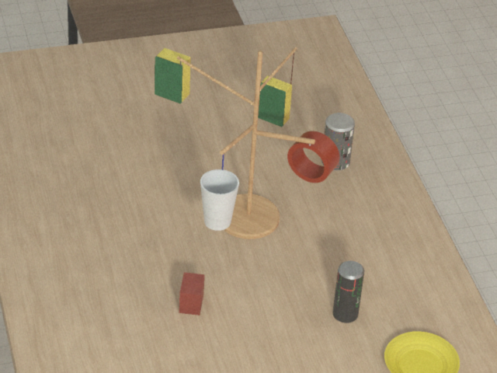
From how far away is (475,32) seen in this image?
5.163m

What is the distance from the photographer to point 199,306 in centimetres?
325.1

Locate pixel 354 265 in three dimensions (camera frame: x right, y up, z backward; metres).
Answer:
(0.212, -0.158, -3.210)

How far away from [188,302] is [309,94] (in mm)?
791

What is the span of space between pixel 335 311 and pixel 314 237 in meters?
0.246

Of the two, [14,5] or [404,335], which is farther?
[14,5]

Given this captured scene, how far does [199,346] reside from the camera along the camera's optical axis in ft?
10.509

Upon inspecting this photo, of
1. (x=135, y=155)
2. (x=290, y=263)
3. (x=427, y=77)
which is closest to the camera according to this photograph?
(x=290, y=263)

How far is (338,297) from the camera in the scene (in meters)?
3.234

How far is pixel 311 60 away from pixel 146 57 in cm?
40.6

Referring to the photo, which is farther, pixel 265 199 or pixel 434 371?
pixel 265 199

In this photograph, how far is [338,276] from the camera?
3207mm

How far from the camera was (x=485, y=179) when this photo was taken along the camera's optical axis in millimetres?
4618

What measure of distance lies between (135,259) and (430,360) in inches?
25.92

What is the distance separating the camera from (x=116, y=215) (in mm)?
3479

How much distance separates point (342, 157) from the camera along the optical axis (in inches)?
141.77

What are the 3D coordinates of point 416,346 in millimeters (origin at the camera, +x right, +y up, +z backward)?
(339, -323, -3226)
